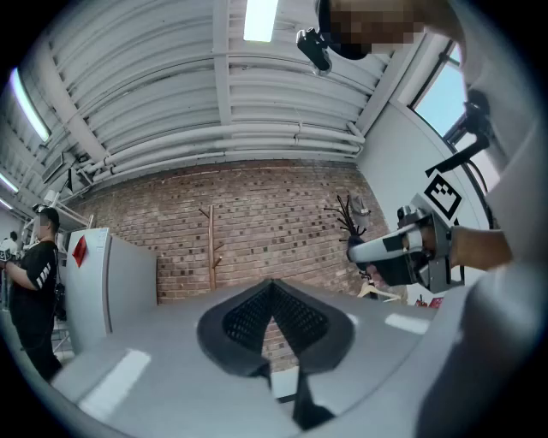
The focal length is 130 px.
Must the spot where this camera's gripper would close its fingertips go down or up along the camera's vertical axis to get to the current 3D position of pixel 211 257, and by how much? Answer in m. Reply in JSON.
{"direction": "down", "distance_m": 0.169}

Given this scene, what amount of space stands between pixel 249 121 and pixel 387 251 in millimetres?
1721

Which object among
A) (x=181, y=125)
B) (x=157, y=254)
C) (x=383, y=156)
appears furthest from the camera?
(x=383, y=156)

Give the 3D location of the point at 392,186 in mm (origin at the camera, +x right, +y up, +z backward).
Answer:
(1530, 414, -1287)

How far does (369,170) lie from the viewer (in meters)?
1.60

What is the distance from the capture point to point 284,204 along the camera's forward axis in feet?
4.22

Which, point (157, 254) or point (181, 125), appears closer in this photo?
point (157, 254)

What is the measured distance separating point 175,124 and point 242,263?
5.834 feet

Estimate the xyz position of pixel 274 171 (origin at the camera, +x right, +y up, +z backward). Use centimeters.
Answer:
(0.7, 55.7, -145.3)

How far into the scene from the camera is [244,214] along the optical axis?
1183 millimetres

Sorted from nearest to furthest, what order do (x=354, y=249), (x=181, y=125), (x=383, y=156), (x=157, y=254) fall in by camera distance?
(x=354, y=249) → (x=157, y=254) → (x=181, y=125) → (x=383, y=156)

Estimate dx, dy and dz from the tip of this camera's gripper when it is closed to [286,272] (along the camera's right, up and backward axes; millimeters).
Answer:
(97, -395, -915)

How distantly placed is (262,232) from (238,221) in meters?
0.24

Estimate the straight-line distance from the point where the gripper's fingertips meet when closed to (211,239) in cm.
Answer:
74.3

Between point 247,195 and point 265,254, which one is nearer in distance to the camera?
point 265,254

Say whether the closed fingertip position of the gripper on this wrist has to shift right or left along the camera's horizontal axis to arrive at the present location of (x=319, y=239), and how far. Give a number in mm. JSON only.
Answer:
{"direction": "right", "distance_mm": 430}

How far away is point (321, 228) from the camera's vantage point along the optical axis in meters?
1.23

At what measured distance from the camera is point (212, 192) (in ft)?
4.05

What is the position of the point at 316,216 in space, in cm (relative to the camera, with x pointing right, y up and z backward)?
(43.4, 2.1, -127.5)

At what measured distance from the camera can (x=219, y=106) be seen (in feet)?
3.14

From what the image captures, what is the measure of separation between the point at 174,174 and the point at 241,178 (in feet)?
2.79

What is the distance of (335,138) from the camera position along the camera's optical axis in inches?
51.29

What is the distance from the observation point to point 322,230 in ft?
4.01

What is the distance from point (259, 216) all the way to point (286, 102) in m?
1.36

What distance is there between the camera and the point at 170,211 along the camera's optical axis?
1.09m

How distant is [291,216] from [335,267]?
634mm

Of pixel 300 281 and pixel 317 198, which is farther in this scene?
pixel 317 198
